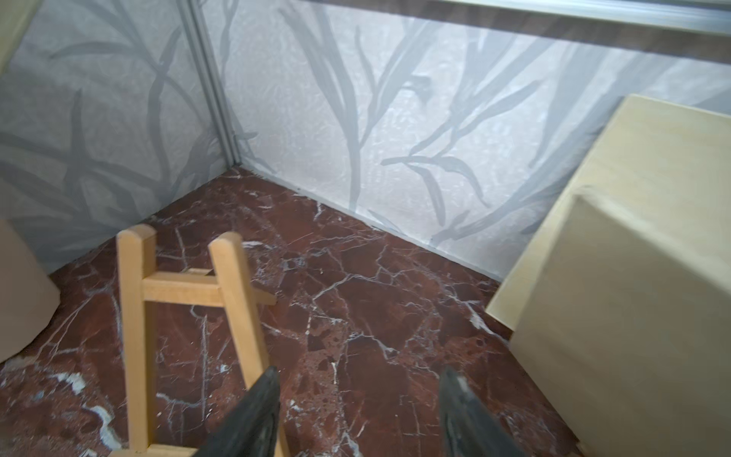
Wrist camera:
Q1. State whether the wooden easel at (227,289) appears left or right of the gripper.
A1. left

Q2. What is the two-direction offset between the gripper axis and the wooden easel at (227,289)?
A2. left: 10 cm / down: 4 cm

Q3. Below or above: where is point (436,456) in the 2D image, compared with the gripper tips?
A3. below

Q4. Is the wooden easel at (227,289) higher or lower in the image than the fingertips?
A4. higher

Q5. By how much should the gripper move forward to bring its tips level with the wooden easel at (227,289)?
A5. 9 cm

